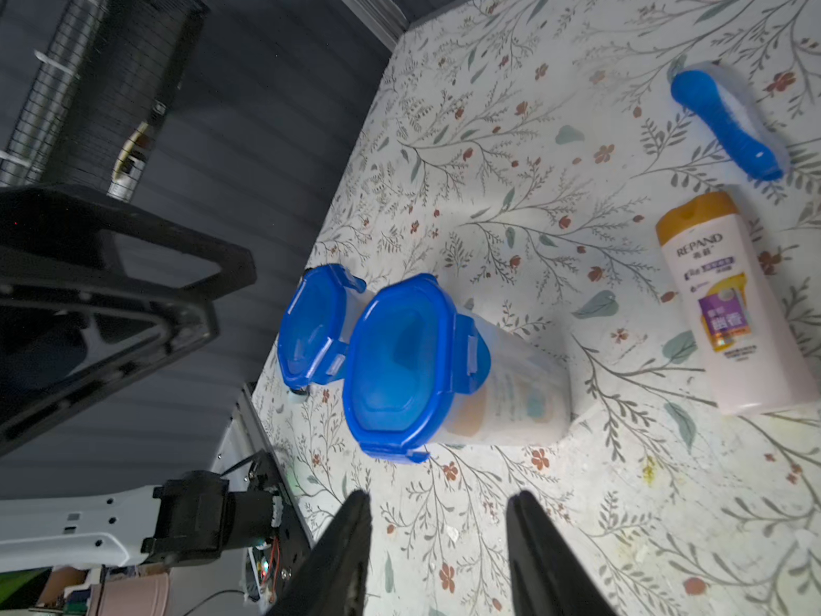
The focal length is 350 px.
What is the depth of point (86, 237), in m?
0.137
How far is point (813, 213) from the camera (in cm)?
19.9
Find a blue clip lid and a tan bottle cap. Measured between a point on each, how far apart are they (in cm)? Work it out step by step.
Blue clip lid: at (419, 357), depth ≈ 16.4 cm
Tan bottle cap: at (709, 206), depth ≈ 21.4 cm
Offset across the image ≈ 19.1 cm
Depth offset = 21.4 - 16.4 = 5.0 cm
Straight-line distance = sqrt(offset across the image^2 + depth offset^2) = sqrt(19.1^2 + 5.0^2) = 19.7 cm
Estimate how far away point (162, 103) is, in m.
0.425
